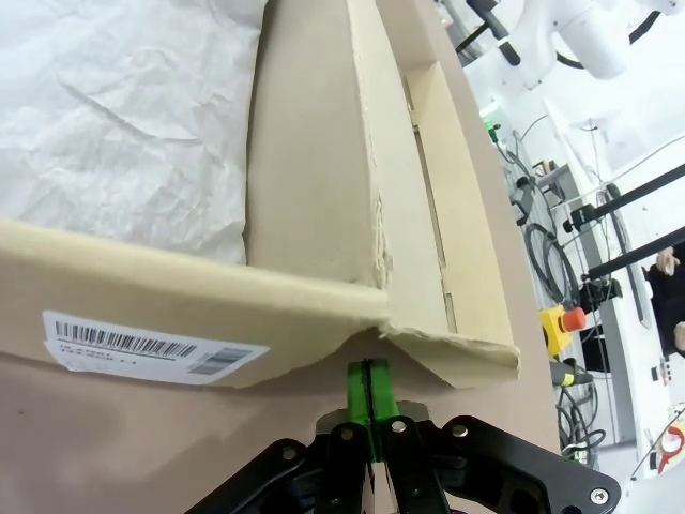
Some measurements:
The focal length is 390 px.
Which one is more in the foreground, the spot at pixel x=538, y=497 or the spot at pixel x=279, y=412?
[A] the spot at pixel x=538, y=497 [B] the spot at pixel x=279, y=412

[A]

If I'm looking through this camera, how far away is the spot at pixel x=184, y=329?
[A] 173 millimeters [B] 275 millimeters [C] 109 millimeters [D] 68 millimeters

[D]

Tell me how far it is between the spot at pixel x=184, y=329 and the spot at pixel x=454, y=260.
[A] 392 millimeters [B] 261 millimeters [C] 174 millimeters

[B]

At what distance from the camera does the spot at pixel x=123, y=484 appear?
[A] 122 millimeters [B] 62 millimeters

[A]

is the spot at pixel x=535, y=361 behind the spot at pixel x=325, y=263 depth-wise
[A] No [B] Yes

[B]

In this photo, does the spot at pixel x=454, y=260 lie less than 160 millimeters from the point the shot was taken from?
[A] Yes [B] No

[B]

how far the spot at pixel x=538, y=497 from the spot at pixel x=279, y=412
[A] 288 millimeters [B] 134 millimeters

[B]

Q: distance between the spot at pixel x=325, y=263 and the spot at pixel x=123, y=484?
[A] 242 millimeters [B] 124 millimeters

[B]

